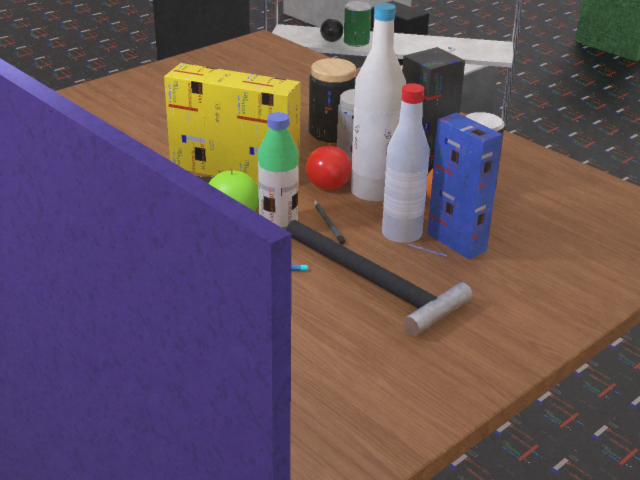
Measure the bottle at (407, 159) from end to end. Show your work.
True size ≈ 23.7 cm
Opposite edges: (401, 242), (413, 84)
Size in pixels = √((413 − 401)² + (242 − 84)²) = 158 px
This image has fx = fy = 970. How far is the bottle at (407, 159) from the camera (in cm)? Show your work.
Depth = focal length × true size / size in pixels = 970 × 23.7 / 158 = 145.5 cm
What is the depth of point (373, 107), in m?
1.435
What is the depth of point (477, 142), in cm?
129.2
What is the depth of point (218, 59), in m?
1.999
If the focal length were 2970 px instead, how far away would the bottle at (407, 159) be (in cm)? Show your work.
Depth = focal length × true size / size in pixels = 2970 × 23.7 / 158 = 445.5 cm
